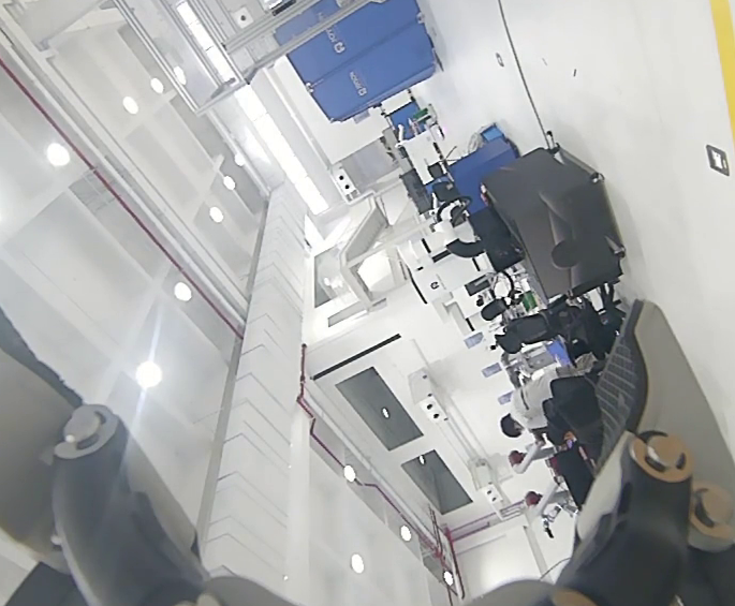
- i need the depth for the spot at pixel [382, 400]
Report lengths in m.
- 8.18 metres
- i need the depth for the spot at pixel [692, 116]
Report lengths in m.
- 1.65 metres
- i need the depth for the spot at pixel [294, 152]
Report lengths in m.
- 8.33 metres
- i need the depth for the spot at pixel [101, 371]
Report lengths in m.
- 4.93 metres
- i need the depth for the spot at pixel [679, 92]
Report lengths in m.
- 1.65 metres
